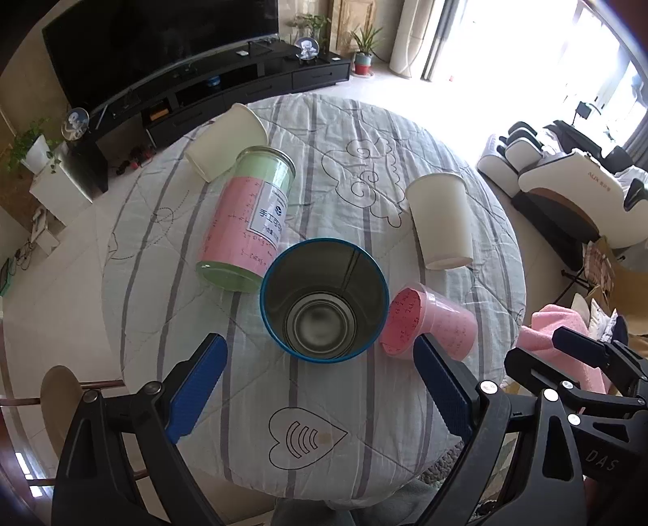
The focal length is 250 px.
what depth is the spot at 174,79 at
1.001 m
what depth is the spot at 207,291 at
0.227 m
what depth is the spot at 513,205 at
1.269 m
